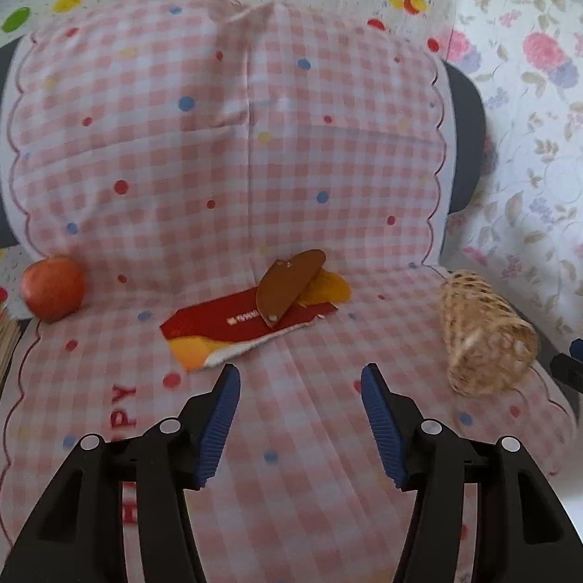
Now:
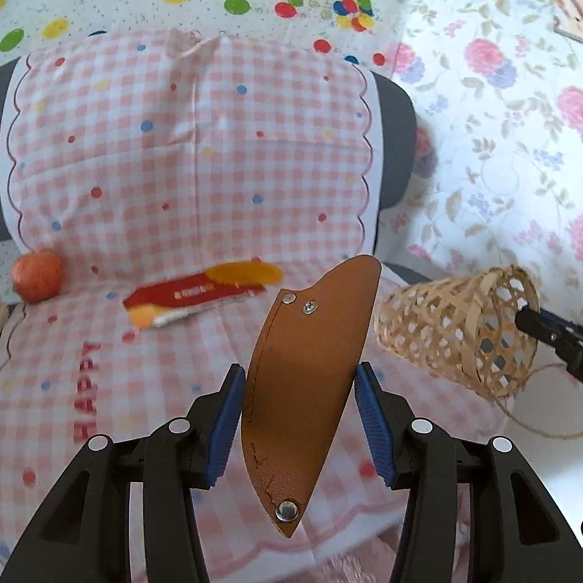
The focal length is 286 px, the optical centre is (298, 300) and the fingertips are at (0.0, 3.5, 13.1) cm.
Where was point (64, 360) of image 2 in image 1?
[90, 405]
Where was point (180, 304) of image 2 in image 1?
[237, 335]
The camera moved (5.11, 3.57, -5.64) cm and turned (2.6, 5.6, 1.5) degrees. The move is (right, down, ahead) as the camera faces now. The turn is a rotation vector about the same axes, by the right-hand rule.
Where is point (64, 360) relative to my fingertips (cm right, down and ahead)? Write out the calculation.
Same point in image 1: (90, 405)
Lens distortion: too large to triangulate
Depth by eye ≈ 20.1 cm
Right of the camera ≈ -22.4 cm
Down from the camera ≈ 5.7 cm
From the fingertips = (right, down, depth) - fingertips = (-22.4, 5.7, 20.1) - (0.0, 3.5, 13.1) = (-22.4, 2.2, 7.0) cm
Would closing now pinch that exact spot? no
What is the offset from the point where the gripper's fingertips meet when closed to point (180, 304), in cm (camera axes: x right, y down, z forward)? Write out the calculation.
Same point in image 1: (237, 335)
Lens distortion: small
Without the rotation = (237, 335) rotated by (-2.6, -5.6, -1.5) degrees = (208, 351)
Parallax in y = 351 - 304 = 47 px
Pixels from centre = 351 - 300 = 51 px
Depth = (focal length · move down - pixels from centre · move ahead) / parallax = (286 · 3.57 - 51 · (-5.64)) / 47 = (1021.02 - (-287.64)) / 47 = 1308.66 / 47 = 27.8 cm
Right of the camera ≈ -12.3 cm
Down from the camera ≈ 0.4 cm
From the fingertips = (right, down, depth) - fingertips = (-12.3, 0.4, 27.8) - (0.0, 3.5, 13.1) = (-12.3, -3.1, 14.7) cm
Would closing now pinch that exact spot? no
